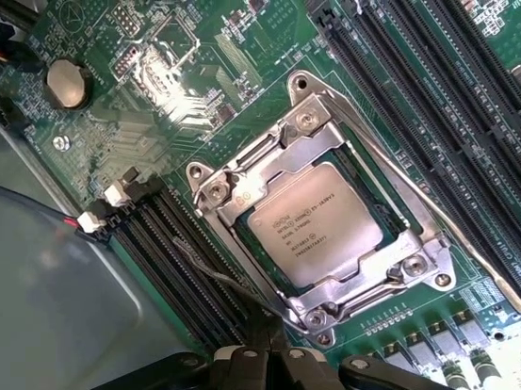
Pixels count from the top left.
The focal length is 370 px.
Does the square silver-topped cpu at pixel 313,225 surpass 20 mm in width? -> Yes.
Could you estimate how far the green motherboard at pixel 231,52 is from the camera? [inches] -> Looks like 5.7 in.
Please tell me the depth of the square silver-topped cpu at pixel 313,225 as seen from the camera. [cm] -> 14.8 cm from the camera.
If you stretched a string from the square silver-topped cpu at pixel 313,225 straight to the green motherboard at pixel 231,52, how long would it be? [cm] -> My estimate is 7.6 cm.
